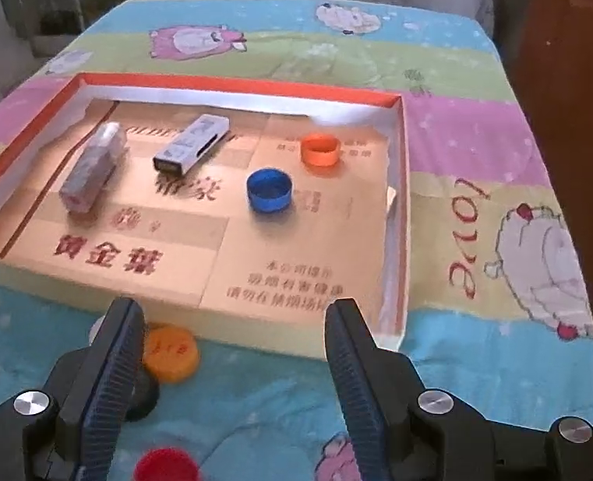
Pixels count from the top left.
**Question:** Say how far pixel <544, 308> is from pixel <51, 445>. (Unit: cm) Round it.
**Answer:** About 29 cm.

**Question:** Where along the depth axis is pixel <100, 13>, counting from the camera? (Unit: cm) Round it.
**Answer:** About 178 cm.

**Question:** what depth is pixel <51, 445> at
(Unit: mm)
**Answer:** About 71 mm.

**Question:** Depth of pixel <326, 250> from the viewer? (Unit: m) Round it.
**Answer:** About 0.30 m.

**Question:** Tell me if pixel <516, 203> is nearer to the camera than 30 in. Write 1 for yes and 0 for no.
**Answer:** 1

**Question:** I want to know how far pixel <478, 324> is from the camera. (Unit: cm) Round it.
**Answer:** About 27 cm.

